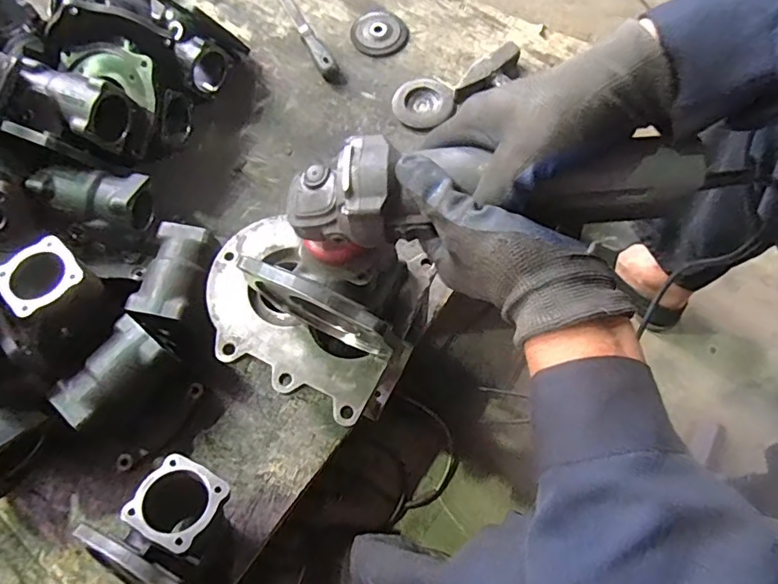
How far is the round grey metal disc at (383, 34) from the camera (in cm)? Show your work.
Edges: (350, 34), (409, 34)
Physical size ≈ 10.2 cm
Size in pixels = 409 - 350 = 59 px
Focal length ≈ 520 px
Depth = focal length × physical size / size in pixels = 520 × 10.2 / 59 = 89.9 cm
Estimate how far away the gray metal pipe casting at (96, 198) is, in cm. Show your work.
Edges: (25, 187), (152, 197)
Physical size ≈ 16.4 cm
Size in pixels = √((152 - 25)² + (197 - 187)²) = 127 px
Depth = focal length × physical size / size in pixels = 520 × 16.4 / 127 = 67.1 cm
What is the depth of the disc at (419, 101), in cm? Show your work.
Edges: (391, 103), (455, 103)
Physical size ≈ 10.3 cm
Size in pixels = 455 - 391 = 64 px
Depth = focal length × physical size / size in pixels = 520 × 10.3 / 64 = 83.7 cm
